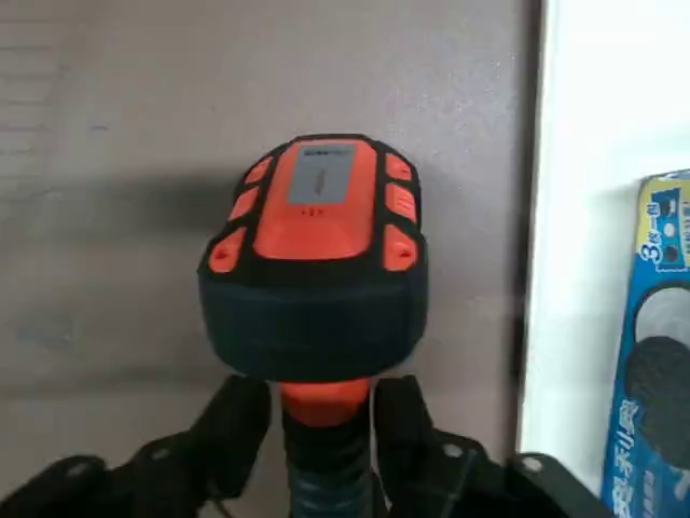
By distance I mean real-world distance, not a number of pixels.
Euclidean distance pixel (460, 105) to pixel (671, 150) ... 92 millimeters.
pixel (150, 251) camera depth ... 201 millimeters.
far object pixel (330, 205) vs pixel (671, 150) ... Pixel (671, 150).
lens-to-pixel (460, 105) distance ... 177 millimeters.
pixel (530, 313) depth estimate ... 189 millimeters.
depth to pixel (440, 221) ... 189 millimeters.
